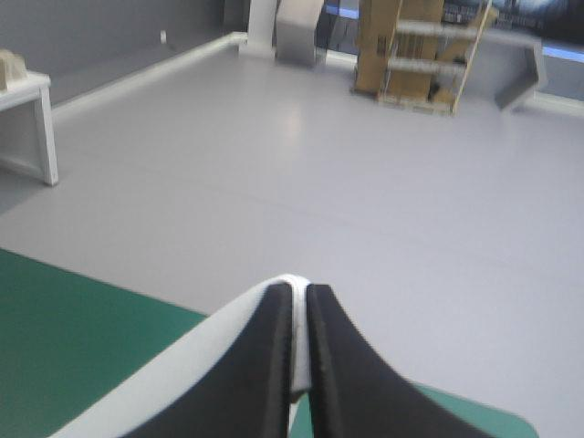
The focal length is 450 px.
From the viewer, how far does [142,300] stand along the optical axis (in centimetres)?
76.1

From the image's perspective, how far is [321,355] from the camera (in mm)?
84

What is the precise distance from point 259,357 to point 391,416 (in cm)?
2.7

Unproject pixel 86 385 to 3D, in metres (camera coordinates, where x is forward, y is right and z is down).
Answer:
(0.619, -0.279, 0.255)

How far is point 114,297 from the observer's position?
2.486 feet

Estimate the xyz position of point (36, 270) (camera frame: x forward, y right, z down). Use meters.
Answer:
(0.786, -0.439, 0.125)

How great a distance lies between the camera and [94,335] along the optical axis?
0.688 metres

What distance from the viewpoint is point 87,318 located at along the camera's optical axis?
0.712m

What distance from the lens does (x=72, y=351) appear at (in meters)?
0.659

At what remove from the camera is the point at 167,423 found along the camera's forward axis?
62mm

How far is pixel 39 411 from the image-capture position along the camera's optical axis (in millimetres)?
576

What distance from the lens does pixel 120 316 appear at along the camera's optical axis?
0.725 meters

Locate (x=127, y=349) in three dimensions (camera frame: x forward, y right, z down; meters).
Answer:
(0.675, -0.243, 0.226)
